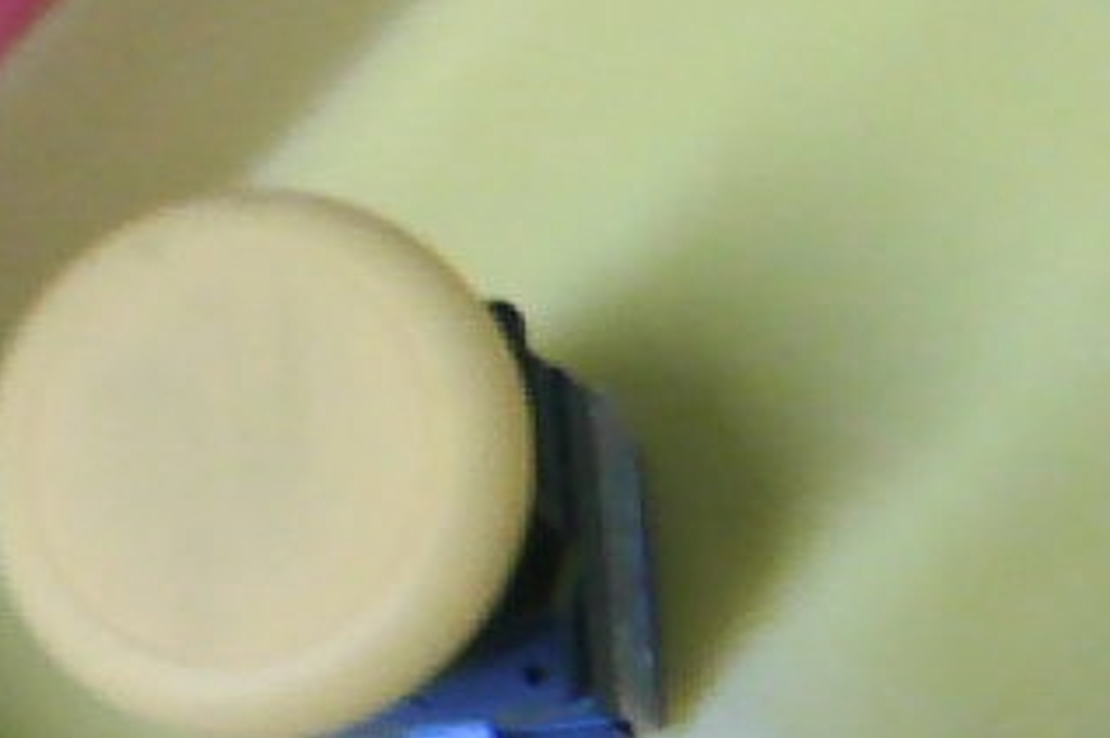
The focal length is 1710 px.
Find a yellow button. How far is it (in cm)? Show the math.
Pixel: (257, 456)
Opposite edges: (257, 194), (257, 736)
Size in pixels = 736 − 194 = 542 px
Physical size ≈ 3.6 cm
Distance from the camera = focal length × physical size / size in pixels = 1710 × 3.6 / 542 = 11.4 cm
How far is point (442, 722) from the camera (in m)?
0.15
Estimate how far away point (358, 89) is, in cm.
19.8
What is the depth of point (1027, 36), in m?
0.19
